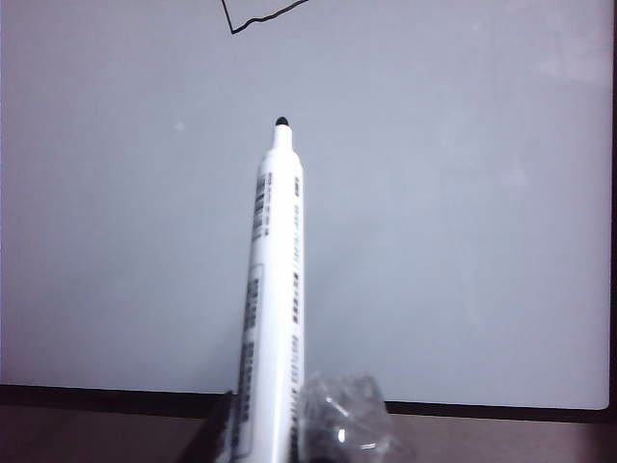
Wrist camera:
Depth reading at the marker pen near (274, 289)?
10.7 cm
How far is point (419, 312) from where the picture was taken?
43.2 cm
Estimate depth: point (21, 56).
44.0 cm
